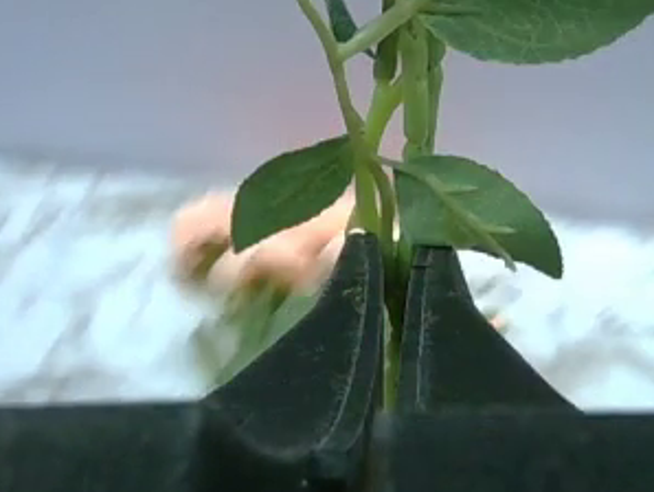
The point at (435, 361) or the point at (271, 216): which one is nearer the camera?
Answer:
Looks like the point at (435, 361).
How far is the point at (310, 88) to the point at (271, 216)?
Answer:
approx 50.6 cm
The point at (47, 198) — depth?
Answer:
Looks like 82.8 cm.
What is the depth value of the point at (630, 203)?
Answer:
64.6 cm from the camera.
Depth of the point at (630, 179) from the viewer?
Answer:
62.6 cm, roughly.
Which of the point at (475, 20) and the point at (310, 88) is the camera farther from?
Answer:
the point at (310, 88)
